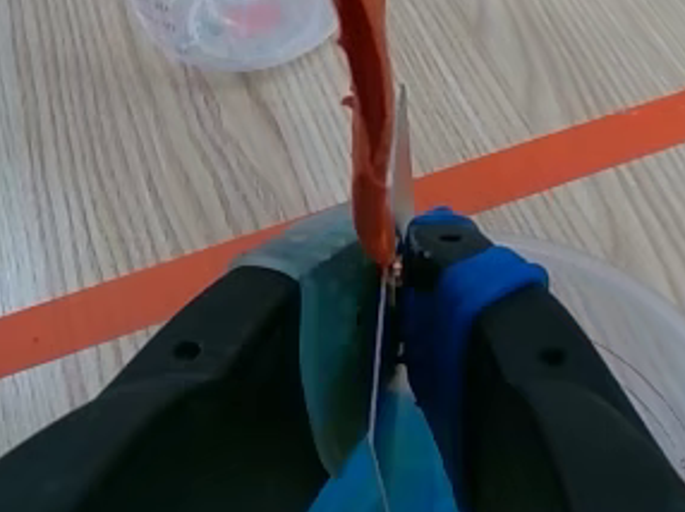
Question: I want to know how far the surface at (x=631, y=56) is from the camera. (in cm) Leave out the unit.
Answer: 31.4

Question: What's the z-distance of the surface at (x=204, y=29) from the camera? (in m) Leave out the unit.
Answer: 0.319

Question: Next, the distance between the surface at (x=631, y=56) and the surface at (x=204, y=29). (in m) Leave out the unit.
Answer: 0.145

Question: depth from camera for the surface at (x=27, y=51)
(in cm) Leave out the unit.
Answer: 35.8

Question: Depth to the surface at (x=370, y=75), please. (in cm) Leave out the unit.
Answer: 10.5

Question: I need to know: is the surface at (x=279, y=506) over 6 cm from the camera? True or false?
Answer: True.

